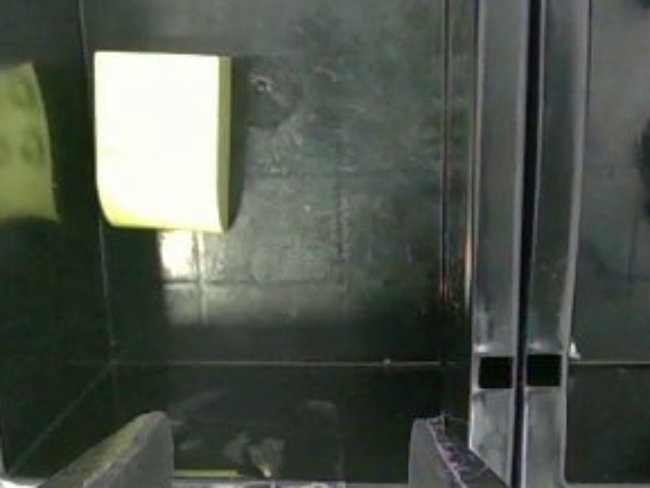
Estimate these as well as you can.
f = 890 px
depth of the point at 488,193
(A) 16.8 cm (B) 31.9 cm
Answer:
(A)
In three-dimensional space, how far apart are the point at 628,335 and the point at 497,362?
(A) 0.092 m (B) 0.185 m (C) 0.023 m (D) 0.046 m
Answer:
(A)
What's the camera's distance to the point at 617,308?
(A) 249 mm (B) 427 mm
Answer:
(A)
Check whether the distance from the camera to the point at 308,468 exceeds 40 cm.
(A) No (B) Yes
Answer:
(A)
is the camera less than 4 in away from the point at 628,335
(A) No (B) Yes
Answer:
(A)
